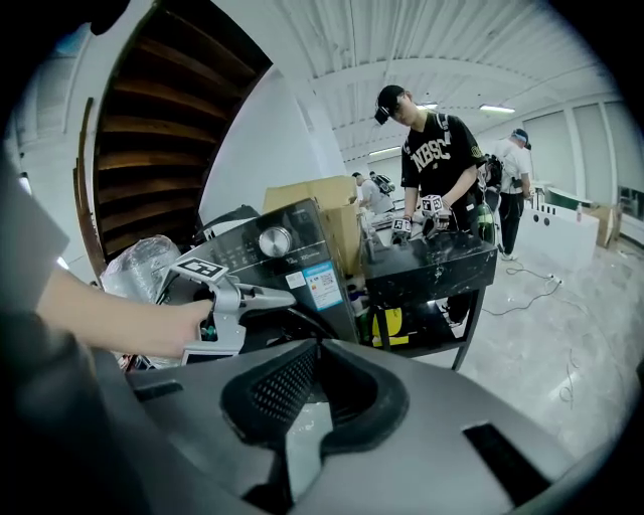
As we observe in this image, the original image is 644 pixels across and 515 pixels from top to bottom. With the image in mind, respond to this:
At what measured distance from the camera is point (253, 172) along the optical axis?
1.321 metres

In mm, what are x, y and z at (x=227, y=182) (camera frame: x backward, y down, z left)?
(-1389, -880, 1030)

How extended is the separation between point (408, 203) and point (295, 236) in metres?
0.873

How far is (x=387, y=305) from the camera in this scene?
20.43 inches

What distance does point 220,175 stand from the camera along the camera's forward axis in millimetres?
1362

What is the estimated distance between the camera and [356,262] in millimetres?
953

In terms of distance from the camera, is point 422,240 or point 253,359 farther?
point 422,240

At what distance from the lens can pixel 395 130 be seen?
321.0 cm

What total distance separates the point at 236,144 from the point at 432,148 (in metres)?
1.702

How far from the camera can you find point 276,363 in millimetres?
72

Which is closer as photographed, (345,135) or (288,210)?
(288,210)

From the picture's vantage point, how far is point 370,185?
2281 mm

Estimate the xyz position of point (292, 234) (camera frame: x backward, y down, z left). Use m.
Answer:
(-0.309, -0.059, 0.063)

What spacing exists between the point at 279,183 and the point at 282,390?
5.211 feet

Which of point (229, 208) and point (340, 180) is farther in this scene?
point (229, 208)

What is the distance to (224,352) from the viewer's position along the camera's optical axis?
4.43 inches

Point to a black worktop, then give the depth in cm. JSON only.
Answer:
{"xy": [432, 265], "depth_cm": 42.7}

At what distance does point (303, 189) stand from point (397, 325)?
970 mm
